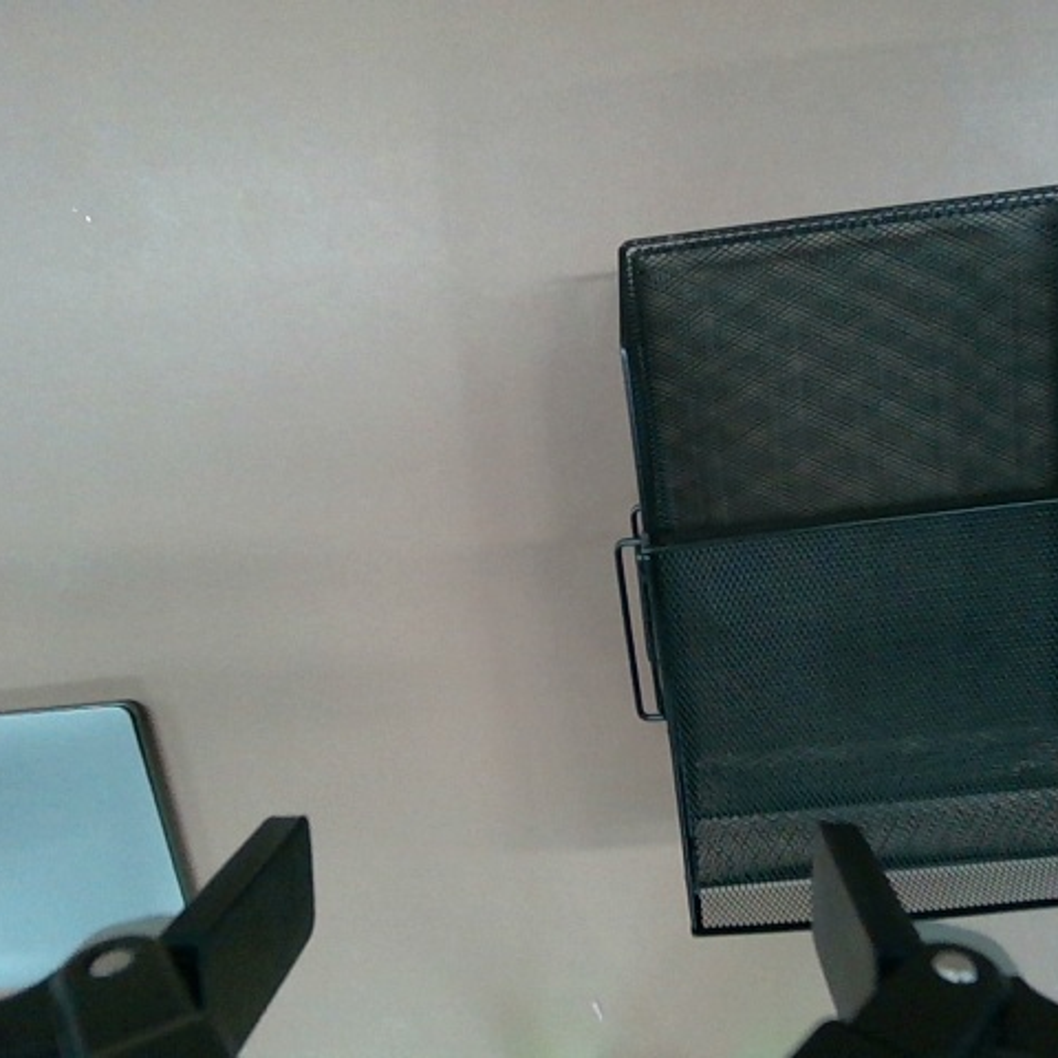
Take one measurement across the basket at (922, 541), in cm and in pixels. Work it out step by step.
Physical size ≈ 36.8 cm
Opposite edges: (883, 210), (961, 911)
Size in pixels = sqrt((961 - 883)^2 + (911 - 210)^2) = 705 px
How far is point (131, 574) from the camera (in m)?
0.550
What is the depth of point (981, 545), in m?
0.515
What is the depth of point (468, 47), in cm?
46.7
